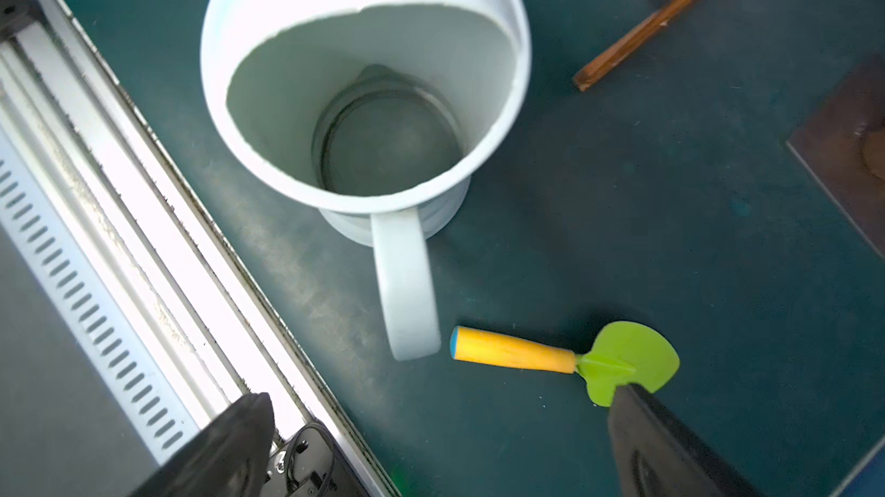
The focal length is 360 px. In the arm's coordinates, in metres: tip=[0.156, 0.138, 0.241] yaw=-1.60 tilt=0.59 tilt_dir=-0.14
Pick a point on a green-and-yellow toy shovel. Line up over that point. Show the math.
Green-and-yellow toy shovel: at (630, 354)
Spot straight below the gripper: (410, 308)
Error right in the image ≈ 0.195 m
Error up in the image ≈ -0.035 m
Image right, in the arm's axes = (cos(yaw), sin(yaw)) = (cos(-1.60), sin(-1.60)) = (-0.029, -1.000)
Image up, in the arm's axes = (-sin(yaw), cos(yaw)) = (1.000, -0.029)
Move = error right * image right + error up * image up = 0.195 * (-0.029, -1.000) + (-0.035) * (1.000, -0.029) = (-0.041, -0.194) m
Goal = tip + move = (0.156, 0.138) + (-0.041, -0.194) = (0.115, -0.056) m
Length of the move = sqrt((-0.041)^2 + (-0.194)^2) = 0.198 m
Lined up before moving (within 0.02 m)? 0.198 >= 0.02, so no
